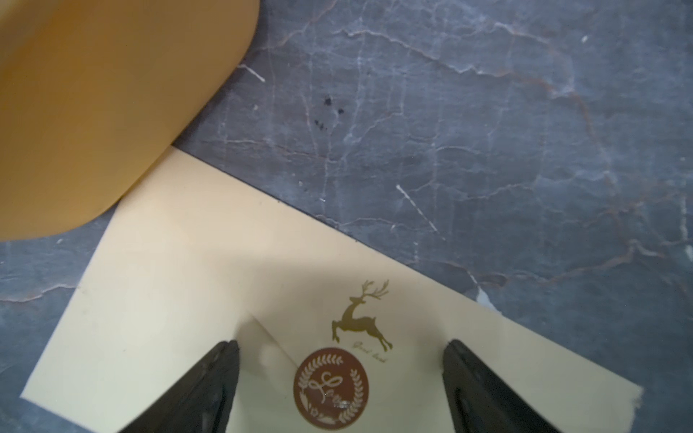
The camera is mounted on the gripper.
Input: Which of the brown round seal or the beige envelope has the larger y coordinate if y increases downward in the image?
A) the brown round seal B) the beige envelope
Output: A)
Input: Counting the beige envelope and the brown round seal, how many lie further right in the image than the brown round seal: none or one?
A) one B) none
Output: B)
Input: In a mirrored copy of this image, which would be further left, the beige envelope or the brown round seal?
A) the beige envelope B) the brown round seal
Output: B)
